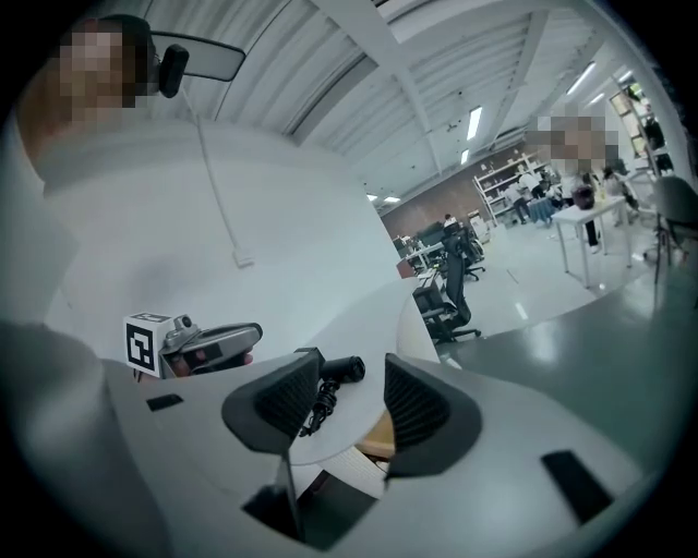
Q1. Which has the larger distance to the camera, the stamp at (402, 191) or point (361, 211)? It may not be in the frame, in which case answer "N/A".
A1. N/A

